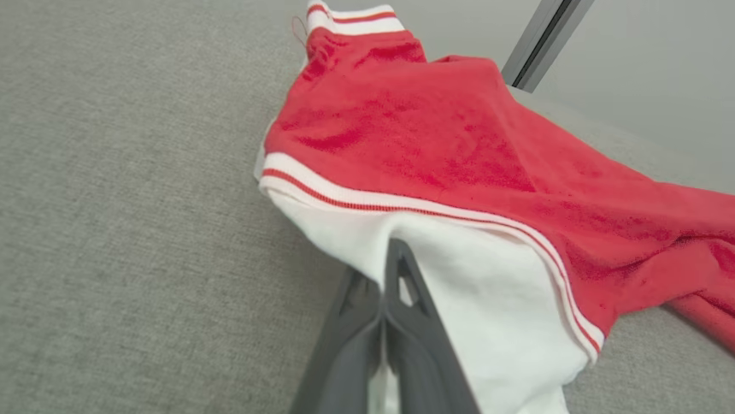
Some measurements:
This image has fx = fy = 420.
**Question:** Please tell me the depth of the spot at (58, 322) as seen from the camera. Use cm. A rough figure will do.
**Answer:** 13 cm.

**Question:** Compare the spot at (79, 96) with the spot at (374, 170): which one is closer to the camera?
**Answer:** The spot at (374, 170).

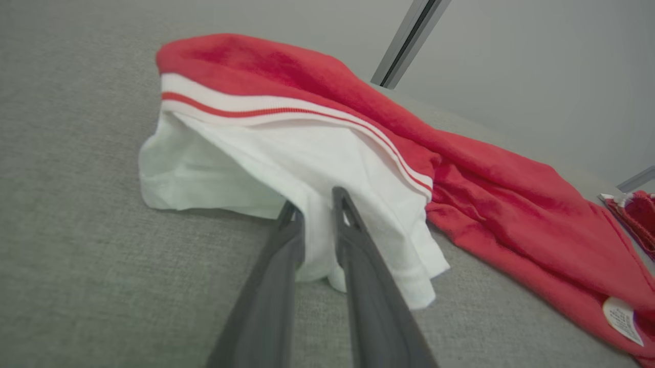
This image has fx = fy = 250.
**Question:** Please tell me the depth of the spot at (88, 248) as seen from the camera. Use cm. A rough figure will do.
**Answer:** 10 cm.

**Question:** Compare the spot at (514, 61) with the spot at (331, 292): which one is closer to the camera?
**Answer:** The spot at (331, 292).

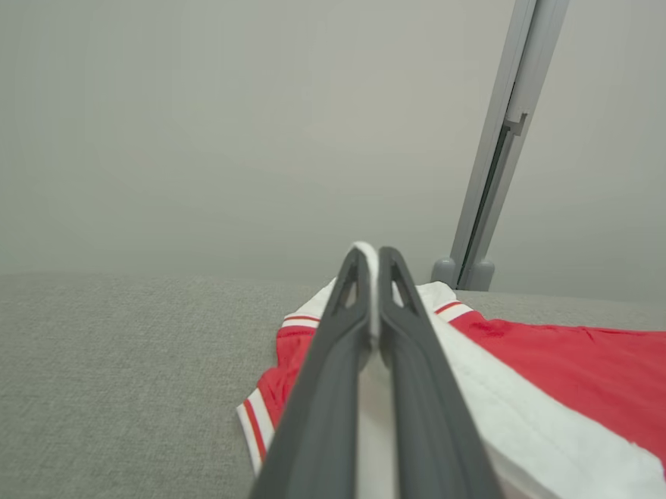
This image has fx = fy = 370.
**Question:** Please tell me the depth of the spot at (206, 56) as seen from the camera. Use cm. A rough figure will do.
**Answer:** 50 cm.

**Question:** Compare the spot at (7, 25) with the spot at (594, 244): which one is closer to the camera?
**Answer:** The spot at (7, 25).

